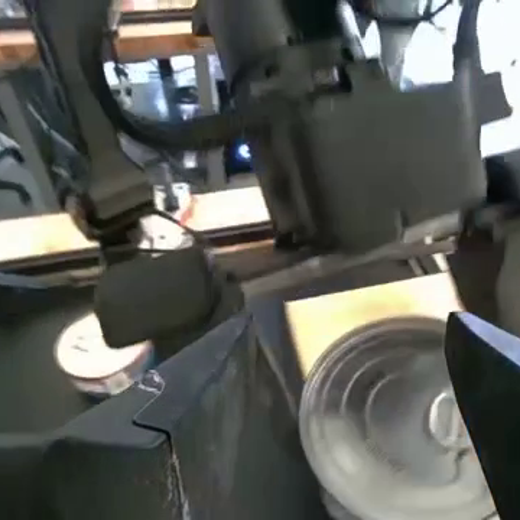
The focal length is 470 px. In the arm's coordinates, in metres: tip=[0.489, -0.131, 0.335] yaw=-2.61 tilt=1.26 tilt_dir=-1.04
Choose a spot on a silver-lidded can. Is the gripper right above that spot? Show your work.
Silver-lidded can: at (399, 419)
Going straight down, the gripper lands: below the picture
Gap right in the picture ≈ 0.017 m
Gap up in the picture ≈ 0.017 m
Picture right, in the arm's axes = (cos(yaw), sin(yaw)) = (cos(-2.61), sin(-2.61)) = (-0.862, -0.507)
Picture up, in the arm's axes = (-sin(yaw), cos(yaw)) = (0.507, -0.862)
Move = gap right × picture right + gap up × picture up = 0.017 × (-0.862, -0.507) + 0.017 × (0.507, -0.862) = (-0.006, -0.023) m
Goal = tip + move = (0.489, -0.131) + (-0.006, -0.023) = (0.483, -0.154) m
Length of the move = √((-0.006)² + (-0.023)²) = 0.024 m
Lined up (within 0.02 m)? 0.024 ≥ 0.02, so no
